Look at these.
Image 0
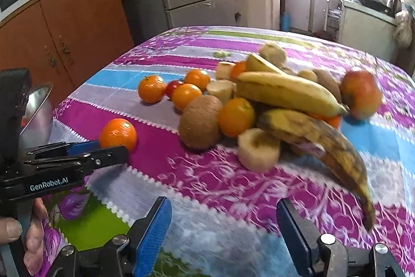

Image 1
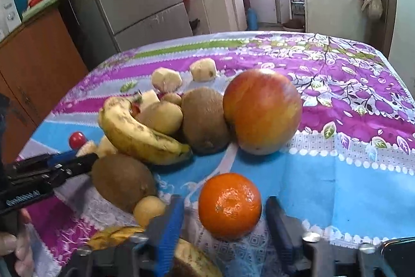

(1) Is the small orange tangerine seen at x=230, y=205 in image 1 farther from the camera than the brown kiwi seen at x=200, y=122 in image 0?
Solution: No.
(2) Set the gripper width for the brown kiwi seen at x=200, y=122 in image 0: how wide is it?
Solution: 1.6 inches.
